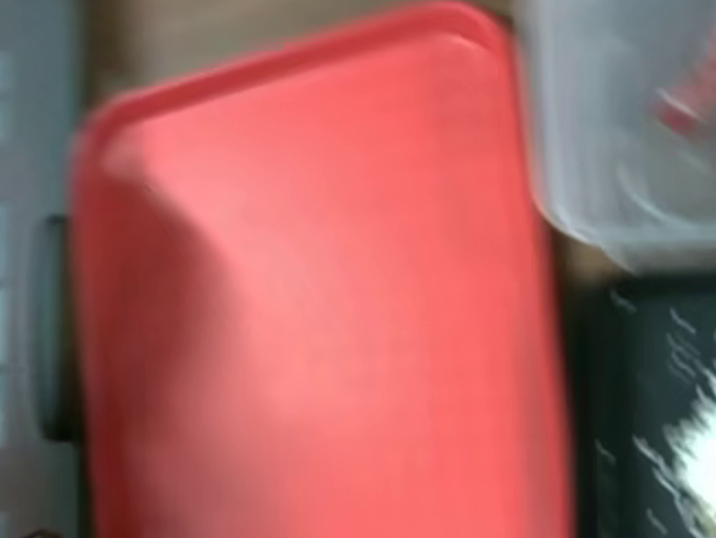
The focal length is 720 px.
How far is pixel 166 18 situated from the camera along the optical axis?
48.4 centimetres

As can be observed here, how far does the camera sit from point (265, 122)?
436 mm

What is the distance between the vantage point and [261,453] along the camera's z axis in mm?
422

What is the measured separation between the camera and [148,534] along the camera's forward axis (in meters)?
0.454

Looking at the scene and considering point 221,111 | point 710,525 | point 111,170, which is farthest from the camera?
point 111,170

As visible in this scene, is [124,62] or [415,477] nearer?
[415,477]

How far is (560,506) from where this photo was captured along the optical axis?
0.340 metres

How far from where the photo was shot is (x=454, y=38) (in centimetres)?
38.6

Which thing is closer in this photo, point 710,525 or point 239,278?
point 710,525

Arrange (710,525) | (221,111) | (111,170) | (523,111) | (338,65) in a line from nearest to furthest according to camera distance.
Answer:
(710,525), (523,111), (338,65), (221,111), (111,170)

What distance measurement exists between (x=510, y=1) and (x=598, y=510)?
0.265 metres

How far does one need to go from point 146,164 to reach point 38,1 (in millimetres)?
130

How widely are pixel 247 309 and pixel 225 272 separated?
0.028 m

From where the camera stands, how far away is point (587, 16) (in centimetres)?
35.5

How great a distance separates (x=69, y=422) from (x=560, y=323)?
1.084 ft

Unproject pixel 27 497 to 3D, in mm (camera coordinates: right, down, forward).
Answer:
(-205, 143, 456)

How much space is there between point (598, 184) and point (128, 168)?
0.980 ft

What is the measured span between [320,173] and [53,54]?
0.214 metres

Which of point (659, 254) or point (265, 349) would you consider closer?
point (659, 254)

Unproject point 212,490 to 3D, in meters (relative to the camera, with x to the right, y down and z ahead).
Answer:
(-0.087, 0.134, 0.435)

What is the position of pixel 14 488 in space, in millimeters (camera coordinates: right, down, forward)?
(-209, 135, 448)

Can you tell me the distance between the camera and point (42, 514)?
46.4 centimetres

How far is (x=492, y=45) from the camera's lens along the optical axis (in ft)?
1.218
